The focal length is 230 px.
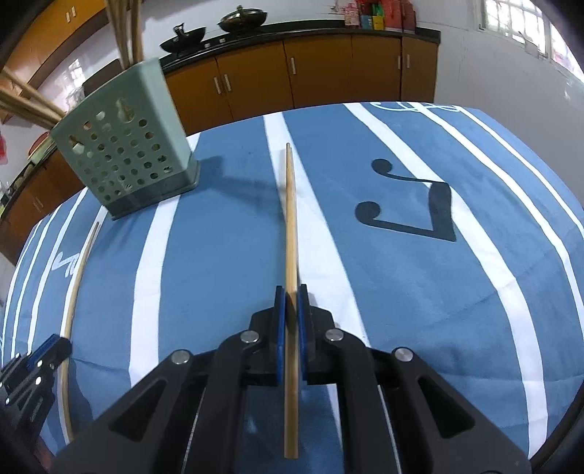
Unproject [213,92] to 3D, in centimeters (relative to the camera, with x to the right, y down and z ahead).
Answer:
(-43.9, -82.3, 102.3)

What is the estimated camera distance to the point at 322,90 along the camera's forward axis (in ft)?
3.807

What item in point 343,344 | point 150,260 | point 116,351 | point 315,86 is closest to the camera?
point 343,344

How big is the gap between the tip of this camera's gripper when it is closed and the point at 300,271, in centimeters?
2.0

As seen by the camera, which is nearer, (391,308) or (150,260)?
(391,308)

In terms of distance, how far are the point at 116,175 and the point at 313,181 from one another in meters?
0.204

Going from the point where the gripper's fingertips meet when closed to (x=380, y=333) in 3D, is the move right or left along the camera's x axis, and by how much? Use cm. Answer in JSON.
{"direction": "right", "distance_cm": 4.9}

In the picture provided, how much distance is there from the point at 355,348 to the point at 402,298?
2.82 inches

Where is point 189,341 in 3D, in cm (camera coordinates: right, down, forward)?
(-6.4, 6.5, 11.9)

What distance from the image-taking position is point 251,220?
17.5 centimetres

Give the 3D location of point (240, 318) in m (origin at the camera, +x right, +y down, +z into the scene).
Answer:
(-0.031, 0.049, 0.127)

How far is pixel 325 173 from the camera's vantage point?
0.201 meters

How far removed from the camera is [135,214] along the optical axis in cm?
21.0

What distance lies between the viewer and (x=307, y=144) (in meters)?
0.238

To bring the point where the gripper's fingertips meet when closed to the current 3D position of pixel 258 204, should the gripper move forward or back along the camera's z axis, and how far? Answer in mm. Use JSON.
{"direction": "forward", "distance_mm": 56}

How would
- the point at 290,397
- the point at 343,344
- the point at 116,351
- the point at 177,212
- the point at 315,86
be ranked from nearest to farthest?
1. the point at 343,344
2. the point at 290,397
3. the point at 116,351
4. the point at 177,212
5. the point at 315,86

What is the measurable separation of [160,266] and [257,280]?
0.086 metres

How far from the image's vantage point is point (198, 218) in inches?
7.33

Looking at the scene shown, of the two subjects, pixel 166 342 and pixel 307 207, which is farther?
pixel 307 207

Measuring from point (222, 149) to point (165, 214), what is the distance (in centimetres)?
11.5

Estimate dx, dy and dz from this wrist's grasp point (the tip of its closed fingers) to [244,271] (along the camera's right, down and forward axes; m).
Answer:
(-0.033, -0.014, 0.018)

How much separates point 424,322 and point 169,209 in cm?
23.5

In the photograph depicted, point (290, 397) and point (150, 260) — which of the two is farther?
point (150, 260)

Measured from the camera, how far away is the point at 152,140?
0.532 ft

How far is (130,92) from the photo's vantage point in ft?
0.385

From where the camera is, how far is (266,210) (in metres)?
0.179

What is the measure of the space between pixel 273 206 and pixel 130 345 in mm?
159
